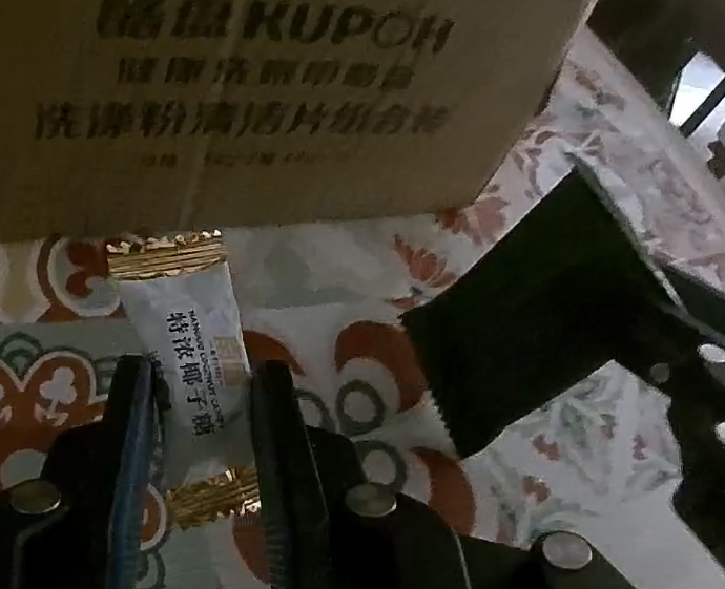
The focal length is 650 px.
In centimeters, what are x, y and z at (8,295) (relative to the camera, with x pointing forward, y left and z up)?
(17.6, 10.7, -0.2)

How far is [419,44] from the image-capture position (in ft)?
0.587

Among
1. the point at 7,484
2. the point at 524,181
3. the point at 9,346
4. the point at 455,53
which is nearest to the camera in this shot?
the point at 7,484

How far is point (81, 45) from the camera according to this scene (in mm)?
136

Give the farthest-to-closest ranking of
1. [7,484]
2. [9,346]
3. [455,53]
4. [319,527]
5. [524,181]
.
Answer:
1. [524,181]
2. [455,53]
3. [9,346]
4. [7,484]
5. [319,527]

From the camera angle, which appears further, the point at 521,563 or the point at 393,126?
the point at 393,126

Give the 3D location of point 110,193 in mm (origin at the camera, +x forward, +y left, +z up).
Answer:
(185, 76, 30)

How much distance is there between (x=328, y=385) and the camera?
201mm

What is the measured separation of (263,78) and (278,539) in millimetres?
126

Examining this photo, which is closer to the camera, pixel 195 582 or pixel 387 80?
pixel 195 582

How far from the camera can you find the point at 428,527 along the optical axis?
8.3 cm

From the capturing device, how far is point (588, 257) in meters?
0.159

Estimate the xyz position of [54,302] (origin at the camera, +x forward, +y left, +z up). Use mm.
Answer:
(182, 93, -4)

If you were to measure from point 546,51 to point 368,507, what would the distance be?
0.567 feet

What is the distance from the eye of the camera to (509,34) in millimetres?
189

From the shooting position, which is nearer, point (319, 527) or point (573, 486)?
point (319, 527)

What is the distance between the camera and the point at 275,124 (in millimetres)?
186

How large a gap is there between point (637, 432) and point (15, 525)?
0.745 feet

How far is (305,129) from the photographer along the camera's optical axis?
0.632ft

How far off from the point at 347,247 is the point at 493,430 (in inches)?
3.54

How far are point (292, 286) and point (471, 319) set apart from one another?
0.066 metres

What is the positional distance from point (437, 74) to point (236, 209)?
0.081 metres

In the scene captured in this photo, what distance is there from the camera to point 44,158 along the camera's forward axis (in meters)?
0.161
